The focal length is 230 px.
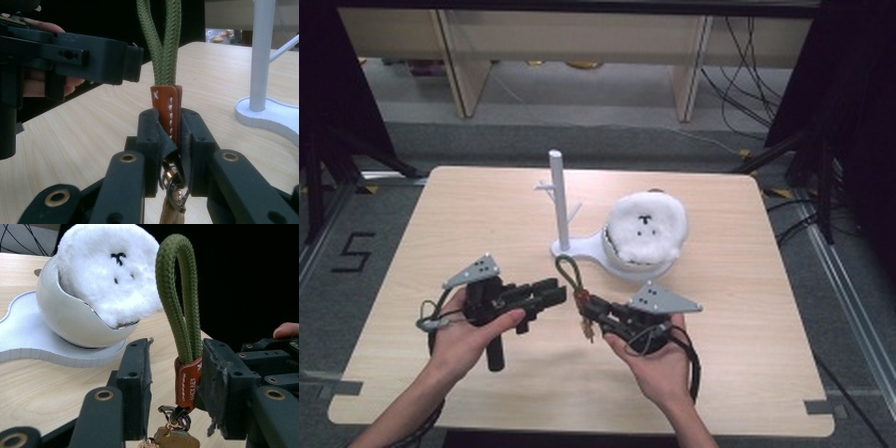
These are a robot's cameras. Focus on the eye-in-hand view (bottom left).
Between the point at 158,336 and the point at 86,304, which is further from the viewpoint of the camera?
the point at 158,336

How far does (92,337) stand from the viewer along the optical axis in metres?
0.27

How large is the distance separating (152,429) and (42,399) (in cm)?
12.4

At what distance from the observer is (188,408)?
12.8cm

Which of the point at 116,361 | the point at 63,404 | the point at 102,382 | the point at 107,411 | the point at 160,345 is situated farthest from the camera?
the point at 160,345

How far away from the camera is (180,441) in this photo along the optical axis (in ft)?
0.41

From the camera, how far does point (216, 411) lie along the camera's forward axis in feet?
0.28

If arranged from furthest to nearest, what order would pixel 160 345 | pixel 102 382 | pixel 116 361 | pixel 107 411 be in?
pixel 160 345 → pixel 116 361 → pixel 102 382 → pixel 107 411

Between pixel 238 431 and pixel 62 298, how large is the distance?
220 millimetres

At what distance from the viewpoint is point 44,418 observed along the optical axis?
0.22 metres

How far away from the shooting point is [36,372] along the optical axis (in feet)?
0.86

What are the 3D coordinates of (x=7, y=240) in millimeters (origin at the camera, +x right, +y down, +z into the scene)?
(-987, -668, 1647)

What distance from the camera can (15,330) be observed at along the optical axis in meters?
0.28

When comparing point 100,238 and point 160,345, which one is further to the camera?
point 160,345

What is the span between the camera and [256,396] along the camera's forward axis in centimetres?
6.8

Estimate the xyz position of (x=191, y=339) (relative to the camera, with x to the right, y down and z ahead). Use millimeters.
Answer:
(23, 2, 125)

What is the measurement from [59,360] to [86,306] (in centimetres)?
8.1

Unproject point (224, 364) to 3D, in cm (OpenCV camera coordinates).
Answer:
(2.7, 1.0, 8.2)

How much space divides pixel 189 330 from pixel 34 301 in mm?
294

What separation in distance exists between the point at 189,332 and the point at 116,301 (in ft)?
0.56

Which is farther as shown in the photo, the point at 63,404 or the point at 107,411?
the point at 63,404

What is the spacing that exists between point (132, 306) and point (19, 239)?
1.74 m

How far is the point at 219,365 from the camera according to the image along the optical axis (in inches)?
3.30
